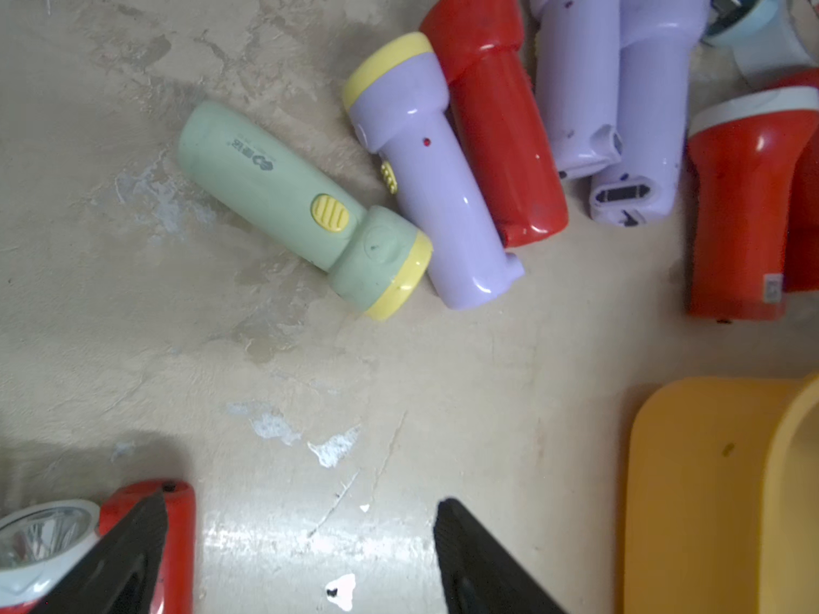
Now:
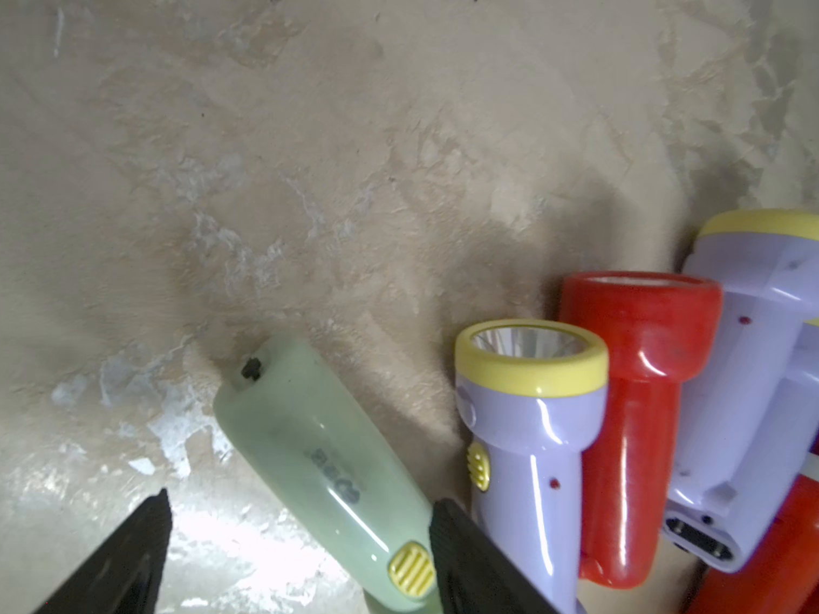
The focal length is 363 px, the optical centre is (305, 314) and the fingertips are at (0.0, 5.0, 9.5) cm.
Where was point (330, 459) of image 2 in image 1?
[245, 144]
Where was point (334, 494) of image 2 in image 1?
[255, 166]
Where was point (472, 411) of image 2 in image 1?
[361, 130]
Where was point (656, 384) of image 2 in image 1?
[488, 57]
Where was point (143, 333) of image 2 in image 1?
[134, 155]
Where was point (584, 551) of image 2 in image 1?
[500, 216]
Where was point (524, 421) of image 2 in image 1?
[385, 103]
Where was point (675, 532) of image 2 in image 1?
[604, 202]
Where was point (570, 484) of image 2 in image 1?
[443, 141]
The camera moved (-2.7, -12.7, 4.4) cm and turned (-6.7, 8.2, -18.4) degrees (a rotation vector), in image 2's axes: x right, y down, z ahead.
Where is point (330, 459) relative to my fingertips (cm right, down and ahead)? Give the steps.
Match in image 1: (245, 144)
Lens distortion: small
Corrected for the turn = (245, 144) rotated by (6.7, -8.2, 18.4) degrees = (255, 64)
Parallax in y = 64 − 459 = -395 px
Pixels from centre = 64 − 314 = -250 px
Depth = (focal length × move down − pixels from centre × move ahead) ÷ parallax = (363 × (-12.7) − (-250) × 4.4) ÷ (-395) = (-4610.1 − (-1100)) ÷ (-395) = -3510.1 ÷ (-395) = 8.9 cm
Right of the camera ≈ 0.6 cm
Down from the camera ≈ 3.3 cm
From the fingertips = (right, down, depth) − fingertips = (0.6, 3.3, 8.9) − (0.0, 5.0, 9.5) = (0.6, -1.7, -0.6) cm
Would closing now pinch that exact spot? no
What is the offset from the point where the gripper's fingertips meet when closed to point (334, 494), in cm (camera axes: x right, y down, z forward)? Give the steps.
Match in image 1: (255, 166)
Lens distortion: small
Corrected for the turn = (255, 166) rotated by (6.7, -8.2, 18.4) degrees = (258, 93)
Parallax in y = 93 − 494 = -401 px
Pixels from centre = 93 − 314 = -221 px
Depth = (focal length × move down − pixels from centre × move ahead) ÷ parallax = (363 × (-12.7) − (-221) × 4.4) ÷ (-401) = (-4610.1 − (-972.4)) ÷ (-401) = -3637.7 ÷ (-401) = 9.1 cm
Right of the camera ≈ 0.7 cm
Down from the camera ≈ 4.2 cm
From the fingertips = (right, down, depth) − fingertips = (0.7, 4.2, 9.1) − (0.0, 5.0, 9.5) = (0.7, -0.8, -0.4) cm
Would closing now pinch that exact spot? yes
